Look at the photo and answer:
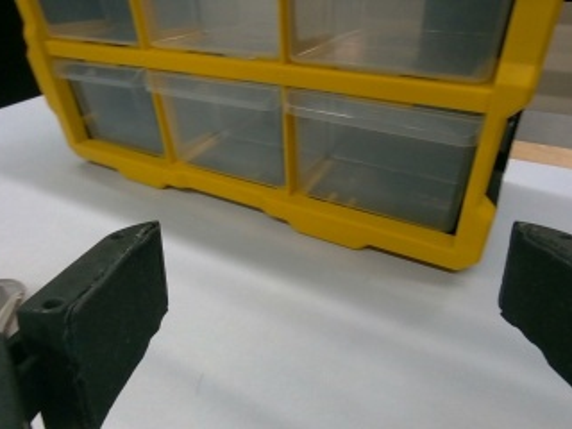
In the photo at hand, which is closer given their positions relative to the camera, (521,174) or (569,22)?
(521,174)

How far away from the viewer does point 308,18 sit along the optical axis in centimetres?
21.8

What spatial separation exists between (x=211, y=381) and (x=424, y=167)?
0.549ft

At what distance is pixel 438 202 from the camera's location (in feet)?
0.772

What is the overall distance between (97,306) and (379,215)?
0.713 ft

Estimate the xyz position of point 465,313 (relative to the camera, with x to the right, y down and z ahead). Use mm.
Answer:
(104, 57, 220)

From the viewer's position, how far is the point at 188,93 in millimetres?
276

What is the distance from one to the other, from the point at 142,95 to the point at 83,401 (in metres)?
0.302

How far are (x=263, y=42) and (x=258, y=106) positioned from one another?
39 millimetres

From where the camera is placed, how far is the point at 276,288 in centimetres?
24.5

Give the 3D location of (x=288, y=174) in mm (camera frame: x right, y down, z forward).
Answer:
(2, -29, 278)

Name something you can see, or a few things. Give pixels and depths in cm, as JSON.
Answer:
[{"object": "cabinet", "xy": [295, 115], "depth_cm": 24.2}]

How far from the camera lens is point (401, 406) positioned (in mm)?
178

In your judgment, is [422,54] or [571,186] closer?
[422,54]

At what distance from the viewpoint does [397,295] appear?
234 mm

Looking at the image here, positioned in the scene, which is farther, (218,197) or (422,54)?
(218,197)

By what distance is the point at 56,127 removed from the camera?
0.496 meters

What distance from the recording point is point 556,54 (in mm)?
1120
